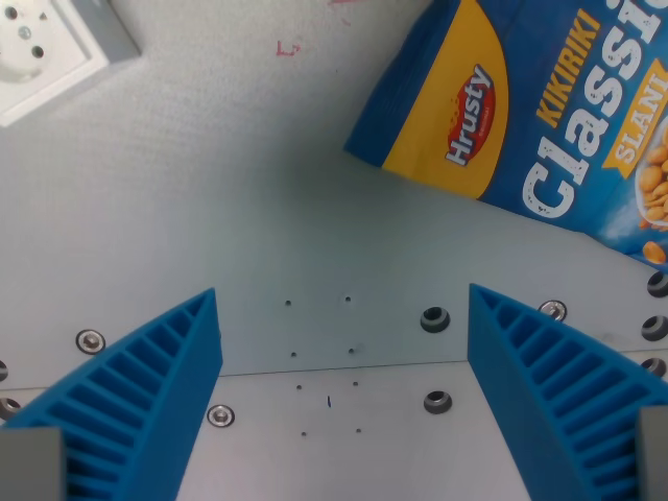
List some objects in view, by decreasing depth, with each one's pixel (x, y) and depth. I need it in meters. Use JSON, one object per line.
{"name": "blue snack bag", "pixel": [554, 113], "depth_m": 0.304}
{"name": "white power socket", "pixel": [48, 48], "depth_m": 0.281}

